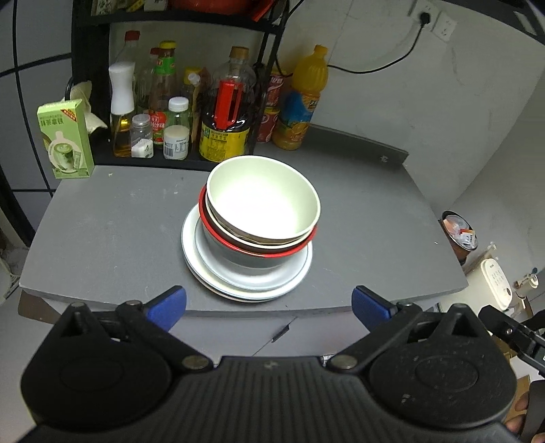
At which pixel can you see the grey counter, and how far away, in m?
(102, 218), 0.372 m

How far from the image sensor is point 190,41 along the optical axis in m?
0.436

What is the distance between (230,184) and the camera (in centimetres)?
35.1

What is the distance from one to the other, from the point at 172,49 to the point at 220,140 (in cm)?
20.9

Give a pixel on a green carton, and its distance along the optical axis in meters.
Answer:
[65, 140], 0.326 meters

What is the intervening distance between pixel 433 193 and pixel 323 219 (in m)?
0.808

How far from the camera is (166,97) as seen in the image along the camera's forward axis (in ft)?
1.381

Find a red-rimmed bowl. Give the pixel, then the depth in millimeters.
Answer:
(273, 251), 298 millimeters

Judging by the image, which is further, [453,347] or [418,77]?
[418,77]

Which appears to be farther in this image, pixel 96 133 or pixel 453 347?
pixel 96 133

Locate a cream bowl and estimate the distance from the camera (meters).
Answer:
[262,196], 0.364 meters

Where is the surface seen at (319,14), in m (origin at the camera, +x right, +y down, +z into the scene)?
(0.115, -0.487, 0.423)

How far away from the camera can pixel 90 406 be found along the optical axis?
35 mm

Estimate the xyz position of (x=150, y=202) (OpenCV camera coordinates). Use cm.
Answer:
(-21.6, -4.4, 42.2)

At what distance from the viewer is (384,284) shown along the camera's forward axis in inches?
17.39

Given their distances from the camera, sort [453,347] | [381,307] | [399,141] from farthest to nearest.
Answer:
[399,141] > [381,307] > [453,347]

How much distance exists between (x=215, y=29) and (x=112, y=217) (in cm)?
44.7

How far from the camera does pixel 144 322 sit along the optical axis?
0.077m

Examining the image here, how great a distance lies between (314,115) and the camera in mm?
654

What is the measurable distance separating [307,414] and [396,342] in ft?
0.144

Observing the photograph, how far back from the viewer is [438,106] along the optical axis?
0.631m
